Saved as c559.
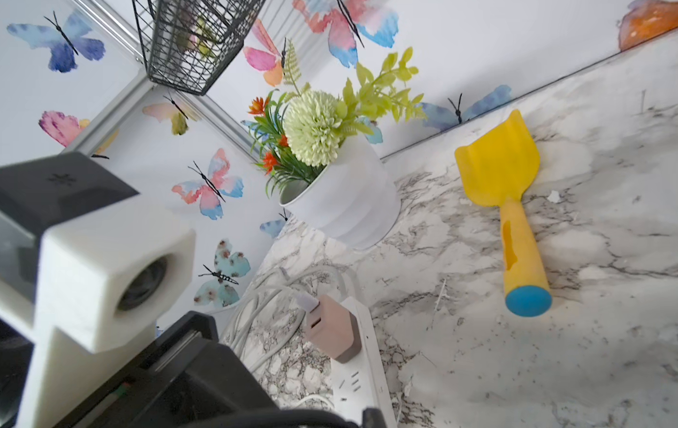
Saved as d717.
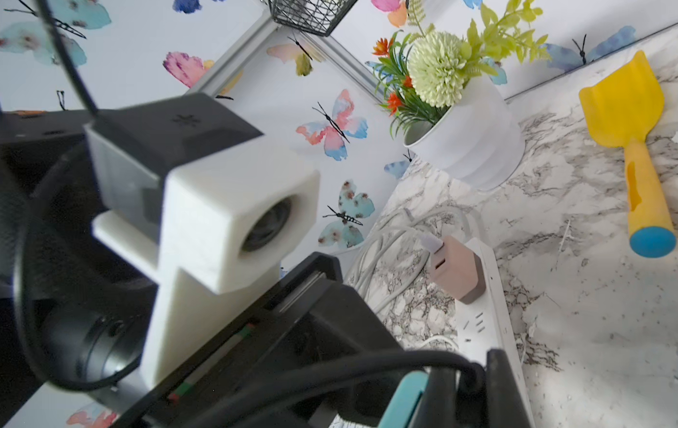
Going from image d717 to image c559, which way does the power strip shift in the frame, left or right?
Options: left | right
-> left
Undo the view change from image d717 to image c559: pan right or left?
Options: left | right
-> left
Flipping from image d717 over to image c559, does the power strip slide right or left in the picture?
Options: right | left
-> left
